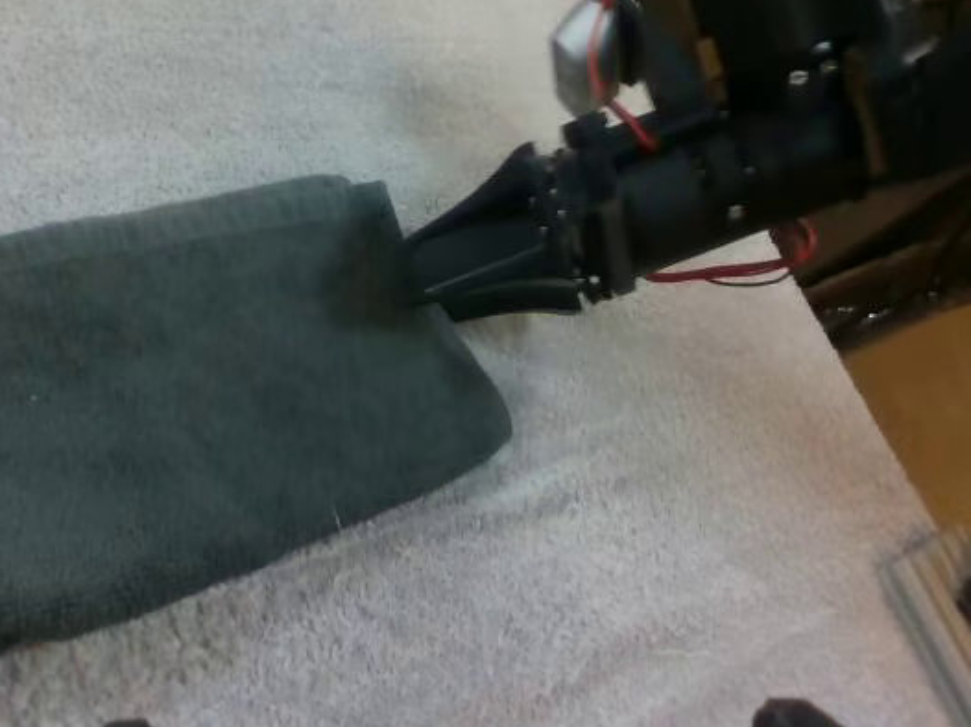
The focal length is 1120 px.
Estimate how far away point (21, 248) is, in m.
0.345
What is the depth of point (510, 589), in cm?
40.5
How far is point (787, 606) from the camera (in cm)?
49.4
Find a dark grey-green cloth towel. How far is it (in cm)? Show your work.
Position in the image: (67, 425)
Endpoints: (13, 236), (160, 605)
Apparent span = √((160 − 13)² + (605 − 236)²) = 397 px
Real span ≈ 12.1 cm
Distance = focal length × real span ÷ apparent span = 1120 × 12.1 ÷ 397 = 34.1 cm
